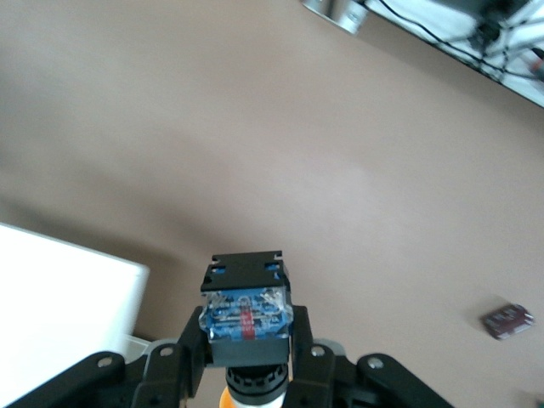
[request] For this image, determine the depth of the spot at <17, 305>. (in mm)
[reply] 257 millimetres.
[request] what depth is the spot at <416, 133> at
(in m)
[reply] 0.470 metres.
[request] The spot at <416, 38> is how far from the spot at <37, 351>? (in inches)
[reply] 22.5 inches.
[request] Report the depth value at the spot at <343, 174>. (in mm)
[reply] 473 millimetres.
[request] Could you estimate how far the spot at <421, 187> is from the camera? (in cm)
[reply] 46.8 centimetres.
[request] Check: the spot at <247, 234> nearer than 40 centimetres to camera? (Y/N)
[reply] N.
